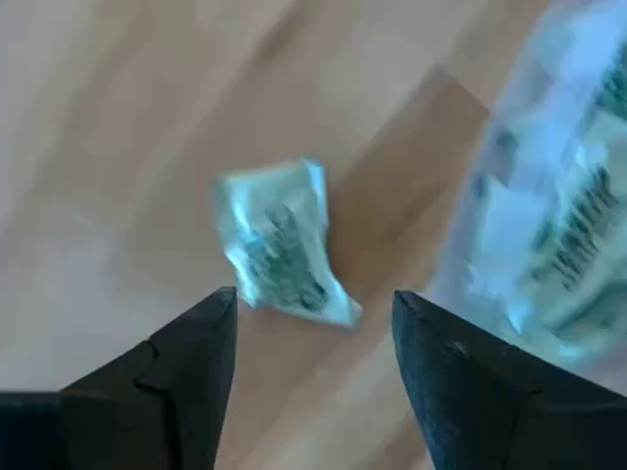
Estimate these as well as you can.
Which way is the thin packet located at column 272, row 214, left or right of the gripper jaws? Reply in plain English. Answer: To bring the tool in line with the thin packet located at column 272, row 214, nudge it left.
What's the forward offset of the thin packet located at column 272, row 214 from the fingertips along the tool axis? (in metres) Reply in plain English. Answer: For the fingertips to be even with the thin packet located at column 272, row 214, the arm must advance 0.025 metres.
